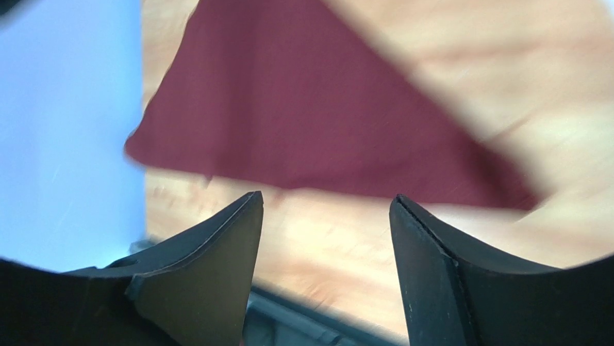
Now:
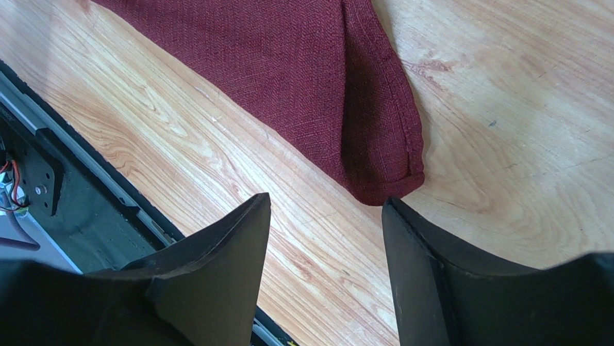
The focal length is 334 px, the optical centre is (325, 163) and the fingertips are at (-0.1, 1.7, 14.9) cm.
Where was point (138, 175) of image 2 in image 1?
[341, 298]
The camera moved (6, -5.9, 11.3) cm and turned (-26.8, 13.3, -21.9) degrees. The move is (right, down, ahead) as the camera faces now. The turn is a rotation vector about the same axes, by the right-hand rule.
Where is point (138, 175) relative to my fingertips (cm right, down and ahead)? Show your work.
Same point in image 1: (341, 298)
Lens distortion: small
With the camera's turn undone = (341, 298) rotated by (26.8, -13.3, 21.9) degrees = (244, 121)
Shift in x = 244 − 138 = 106 px
Pixels from centre = 244 − 325 = -81 px
Depth = (focal length × move right − pixels from centre × move ahead) / shift = (334 × 6 − (-81) × 11.3) / 106 = (2004 − (-915.3)) / 106 = 2919.3 / 106 = 27.5 cm
Right of the camera ≈ -15.6 cm
Down from the camera ≈ 1.0 cm
Offset = (right, down, depth) − fingertips = (-15.6, 1.0, 27.5) − (-0.1, 1.7, 14.9) = (-15.5, -0.7, 12.6) cm
If I closed now, would that point be between the fingertips? no
